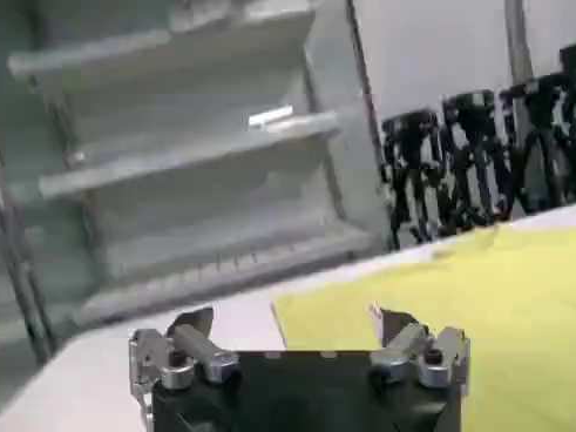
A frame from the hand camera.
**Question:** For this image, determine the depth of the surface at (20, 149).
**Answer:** Somewhere near 1022 millimeters.

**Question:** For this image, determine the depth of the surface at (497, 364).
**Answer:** Somewhere near 331 millimeters.

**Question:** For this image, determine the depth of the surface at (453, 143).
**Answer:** Somewhere near 1341 millimeters.

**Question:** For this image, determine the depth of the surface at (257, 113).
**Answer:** Somewhere near 1488 millimeters.

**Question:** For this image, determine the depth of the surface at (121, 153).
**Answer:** Somewhere near 1398 millimeters.

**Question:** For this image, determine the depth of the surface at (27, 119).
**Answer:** Somewhere near 1106 millimeters.

